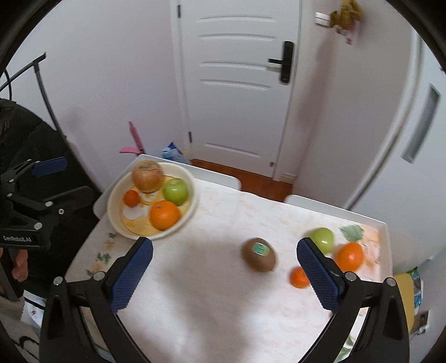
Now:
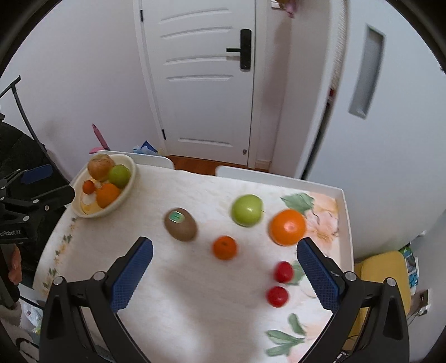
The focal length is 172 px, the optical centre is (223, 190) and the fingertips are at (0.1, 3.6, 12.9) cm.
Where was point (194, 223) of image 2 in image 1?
[274, 254]
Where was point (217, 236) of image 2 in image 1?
[293, 266]
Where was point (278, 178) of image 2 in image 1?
[338, 210]
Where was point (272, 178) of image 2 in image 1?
[334, 210]
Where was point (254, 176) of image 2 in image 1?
[318, 206]
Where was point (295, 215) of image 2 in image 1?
[356, 247]
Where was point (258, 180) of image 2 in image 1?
[322, 211]
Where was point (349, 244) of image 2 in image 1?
[389, 271]
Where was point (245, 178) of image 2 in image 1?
[311, 208]
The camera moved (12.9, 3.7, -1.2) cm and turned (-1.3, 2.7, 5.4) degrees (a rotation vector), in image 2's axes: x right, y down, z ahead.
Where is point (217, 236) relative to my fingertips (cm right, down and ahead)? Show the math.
In image 1: (293, 266)
Lens distortion: too large to triangulate
Estimated depth ≈ 28.2 cm
Right of the camera ≈ -0.9 cm
Down from the camera ≈ 7.8 cm
From the fingertips = (right, down, depth) − fingertips = (-0.9, 7.8, 28.2) − (0.1, 3.6, 12.9) = (-1.0, 4.2, 15.3) cm
Between the fingers? no
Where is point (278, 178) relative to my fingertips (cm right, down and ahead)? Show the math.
In image 1: (338, 210)
Lens distortion: too large to triangulate
Estimated depth ≈ 32.1 cm
Right of the camera ≈ 10.8 cm
Down from the camera ≈ -2.3 cm
From the fingertips = (right, down, depth) − fingertips = (10.8, -2.3, 32.1) − (0.1, 3.6, 12.9) = (10.7, -5.9, 19.2) cm
Between the fingers? no
